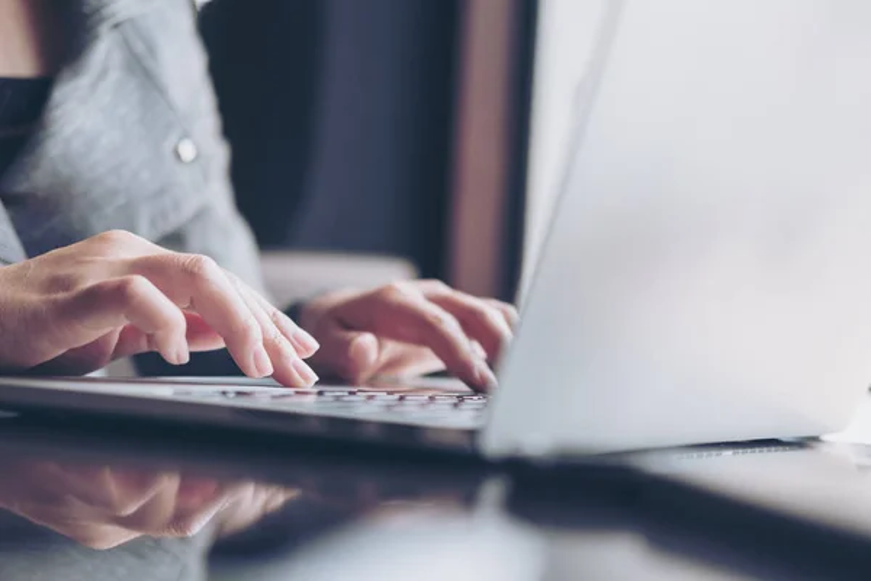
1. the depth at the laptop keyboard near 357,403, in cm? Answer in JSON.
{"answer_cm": 79.0}
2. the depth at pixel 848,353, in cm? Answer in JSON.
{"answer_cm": 78.9}
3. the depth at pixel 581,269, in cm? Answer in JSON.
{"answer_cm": 67.2}
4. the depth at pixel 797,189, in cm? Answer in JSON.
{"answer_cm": 72.2}
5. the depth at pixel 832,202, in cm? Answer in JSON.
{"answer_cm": 73.9}
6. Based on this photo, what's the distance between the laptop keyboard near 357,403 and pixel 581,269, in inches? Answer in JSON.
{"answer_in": 7.0}
